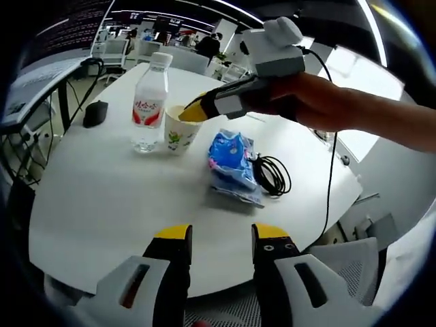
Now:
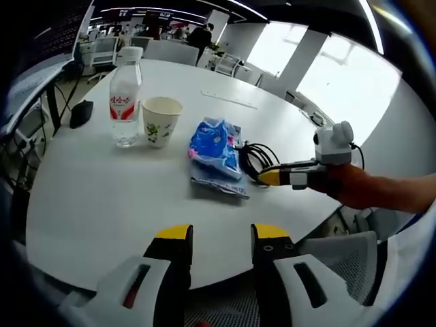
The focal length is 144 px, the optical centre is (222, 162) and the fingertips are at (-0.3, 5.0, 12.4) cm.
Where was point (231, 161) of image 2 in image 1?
[246, 172]
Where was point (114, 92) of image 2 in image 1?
[140, 97]
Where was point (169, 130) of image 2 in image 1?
[191, 139]
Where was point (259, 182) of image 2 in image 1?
[272, 193]
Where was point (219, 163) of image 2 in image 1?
[238, 174]
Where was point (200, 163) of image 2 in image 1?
[220, 173]
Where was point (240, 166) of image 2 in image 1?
[254, 177]
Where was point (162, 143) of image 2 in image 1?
[182, 151]
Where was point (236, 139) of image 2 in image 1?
[249, 151]
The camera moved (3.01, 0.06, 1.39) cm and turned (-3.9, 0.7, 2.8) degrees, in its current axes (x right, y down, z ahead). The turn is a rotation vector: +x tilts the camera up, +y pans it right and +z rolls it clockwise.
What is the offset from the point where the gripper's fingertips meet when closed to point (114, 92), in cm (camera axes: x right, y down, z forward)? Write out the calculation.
Same point in image 1: (140, 97)
Lens distortion: too large to triangulate
Depth ≈ 14.3 cm
Right of the camera ≈ -15.2 cm
Down from the camera ≈ -9.9 cm
From the fingertips = (right, down, depth) − fingertips = (-15.2, -9.9, 14.3) − (-0.3, 5.0, 12.4) = (-14.9, -14.9, 1.9) cm
Between the fingers? no
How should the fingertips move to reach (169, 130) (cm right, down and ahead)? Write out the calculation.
Same point in image 1: (191, 139)
Lens distortion: too large to triangulate
Depth ≈ 24.0 cm
Right of the camera ≈ -9.3 cm
Down from the camera ≈ -5.7 cm
From the fingertips = (right, down, depth) − fingertips = (-9.3, -5.7, 24.0) − (-0.3, 5.0, 12.4) = (-9.0, -10.7, 11.6) cm
Between the fingers? no
